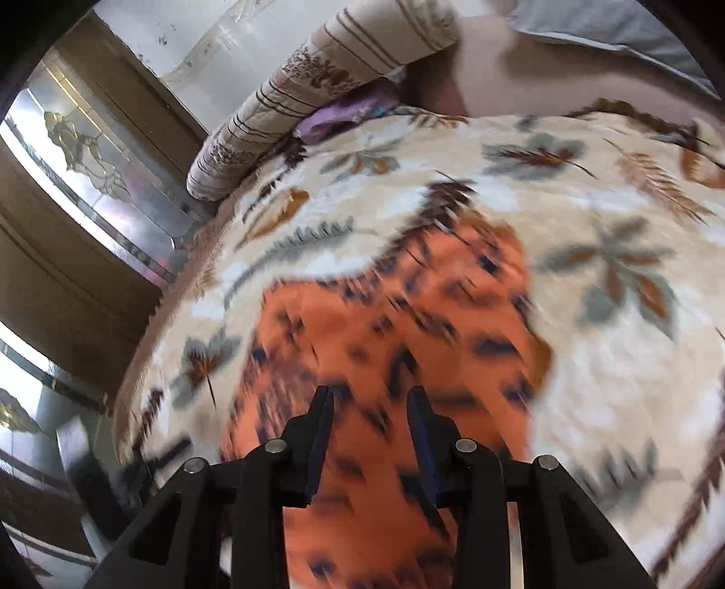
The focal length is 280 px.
How far from the camera would you say the point at (274, 268) is? Report lengths in cm. No need to be exact. 37 cm.
Let me know the depth of the garment @ (384, 326). Report lengths in cm. No need to be exact. 20 cm.
Using depth, how far is the point at (361, 101) from the garment @ (384, 326)? Report lengths in cm. No need to be exact. 45 cm.
Find the depth of the point at (466, 410). Report lengths in cm. No need to be exact. 15 cm.
80 cm — is the point at (303, 166) closer than that to the camera? Yes or no? Yes.
